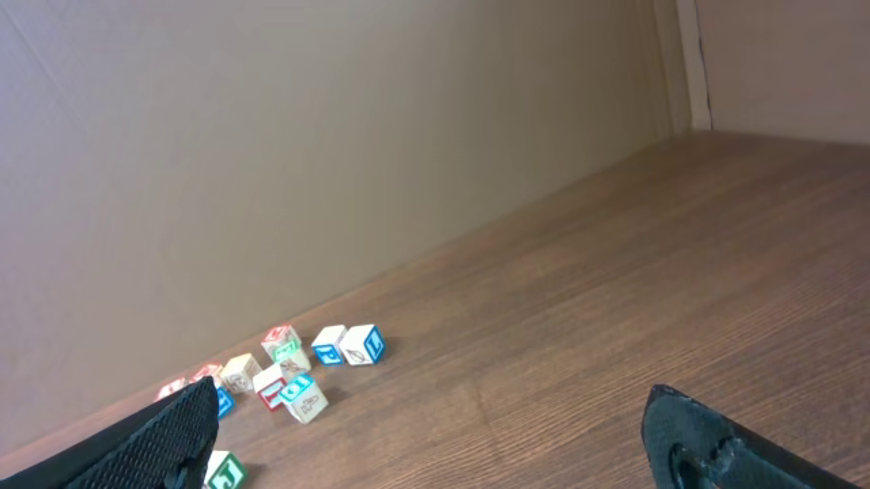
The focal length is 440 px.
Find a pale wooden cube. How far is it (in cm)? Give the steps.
Pixel: (363, 345)
Edge pixels: (340, 348), (383, 342)
Span in the image = √((383 - 340)² + (348 - 342)²) = 43 px
Physical span ≈ 4.5 cm
Distance = focal length × physical span / span in the image = 440 × 4.5 / 43 = 46.0 cm
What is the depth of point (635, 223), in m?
0.503
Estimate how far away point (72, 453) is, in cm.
6.3
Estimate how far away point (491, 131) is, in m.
0.618
